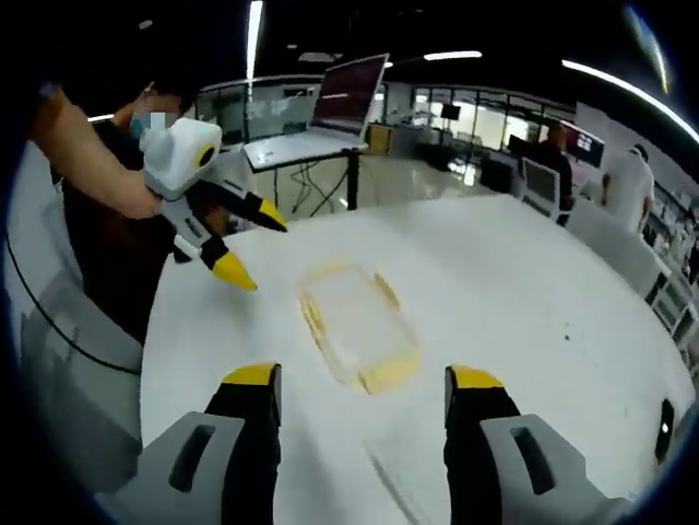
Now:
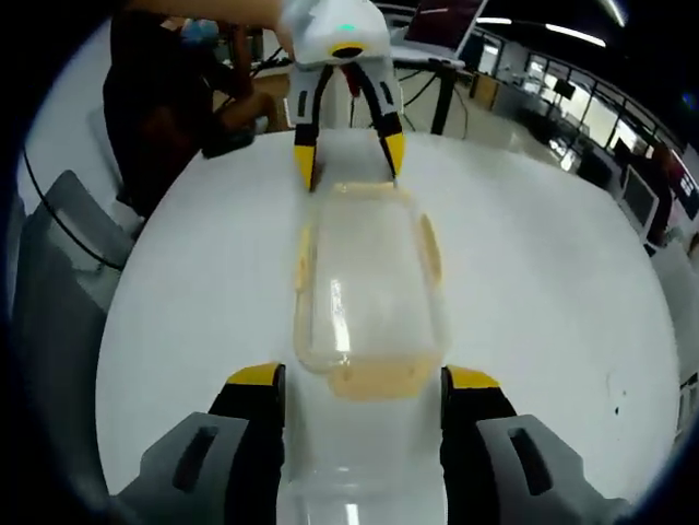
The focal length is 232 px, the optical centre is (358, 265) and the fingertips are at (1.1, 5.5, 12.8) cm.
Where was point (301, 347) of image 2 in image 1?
[336, 372]
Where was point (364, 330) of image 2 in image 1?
[368, 350]
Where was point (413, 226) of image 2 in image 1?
[370, 283]
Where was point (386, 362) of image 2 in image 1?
[390, 361]
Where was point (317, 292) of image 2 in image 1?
[330, 338]
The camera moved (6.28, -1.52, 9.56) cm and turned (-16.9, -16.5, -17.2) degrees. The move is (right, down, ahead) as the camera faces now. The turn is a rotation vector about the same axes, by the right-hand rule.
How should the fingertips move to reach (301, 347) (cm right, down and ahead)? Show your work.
In image 1: (336, 372)
Lens distortion: small
With the camera's turn undone = (336, 372) rotated by (16.9, 16.5, 17.2) degrees = (383, 297)
Disparity in x = 383 - 301 = 82 px
Pixels from centre = 383 - 358 = 25 px
Depth = (focal length · move right - pixels from centre · move ahead) / disparity = (232 · 6.28 - 25 · 9.56) / 82 = (1456.96 - 239) / 82 = 1217.96 / 82 = 14.9 cm
Right of the camera ≈ -3.9 cm
Down from the camera ≈ 5.6 cm
Offset = (right, down, depth) - fingertips = (-3.9, 5.6, 14.9) - (1.1, 5.5, 12.8) = (-5.0, 0.1, 2.1) cm
Between the fingers? no
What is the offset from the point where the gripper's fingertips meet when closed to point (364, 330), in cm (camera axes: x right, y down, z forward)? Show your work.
In image 1: (368, 350)
Lens distortion: small
With the camera's turn undone = (368, 350) rotated by (16.9, 16.5, 17.2) degrees = (419, 290)
Disparity in x = 419 - 364 = 55 px
Pixels from centre = 419 - 358 = 61 px
Depth = (focal length · move right - pixels from centre · move ahead) / disparity = (232 · 6.28 - 61 · 9.56) / 55 = (1456.96 - 583.16) / 55 = 873.8 / 55 = 15.9 cm
Right of the camera = (x - centre x) · depth / focal length = (364 - 358) · 15.9 / 232 = 0.4 cm
Down from the camera = (y - centre y) · depth / focal length = (330 - 265) · 15.9 / 232 = 4.5 cm
Offset = (right, down, depth) - fingertips = (0.4, 4.5, 15.9) - (1.1, 5.5, 12.8) = (-0.7, -1.0, 3.1) cm
Between the fingers? no
